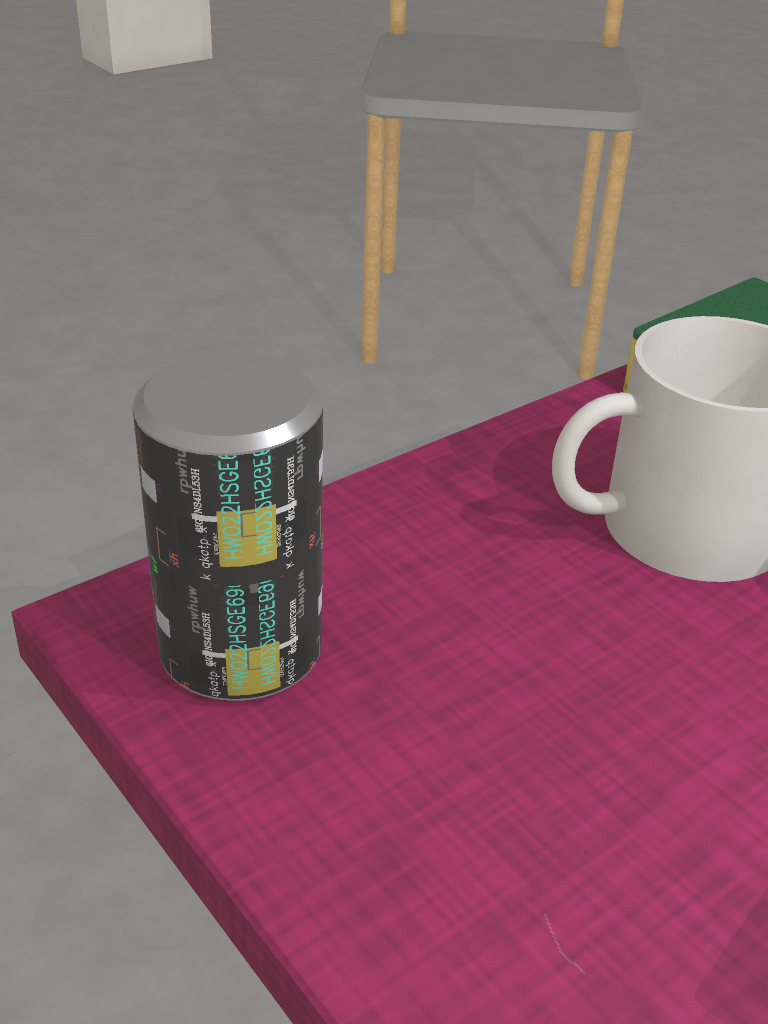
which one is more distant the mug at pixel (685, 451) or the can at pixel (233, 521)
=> The mug
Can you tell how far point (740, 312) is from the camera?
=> 653 mm
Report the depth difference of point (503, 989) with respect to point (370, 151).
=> -1462 mm
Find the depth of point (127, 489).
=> 1708 mm
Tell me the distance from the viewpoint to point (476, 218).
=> 2597 mm
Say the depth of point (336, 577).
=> 516 mm
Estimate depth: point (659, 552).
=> 523 mm
